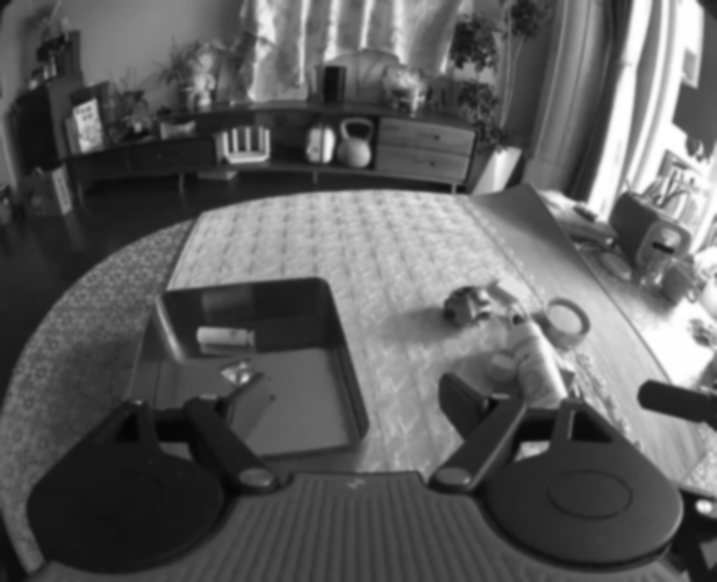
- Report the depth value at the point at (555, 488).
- 50 millimetres
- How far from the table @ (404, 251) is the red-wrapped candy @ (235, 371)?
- 306 millimetres
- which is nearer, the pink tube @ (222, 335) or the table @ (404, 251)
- The pink tube
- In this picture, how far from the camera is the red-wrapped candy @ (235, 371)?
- 305 millimetres
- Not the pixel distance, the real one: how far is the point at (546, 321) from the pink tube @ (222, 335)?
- 381 millimetres
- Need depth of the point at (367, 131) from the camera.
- 1564 millimetres
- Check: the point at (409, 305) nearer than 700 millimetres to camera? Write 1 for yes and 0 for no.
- 1
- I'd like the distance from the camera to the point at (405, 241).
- 522 millimetres
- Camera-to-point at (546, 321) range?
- 376 millimetres
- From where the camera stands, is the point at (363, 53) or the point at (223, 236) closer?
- The point at (223, 236)
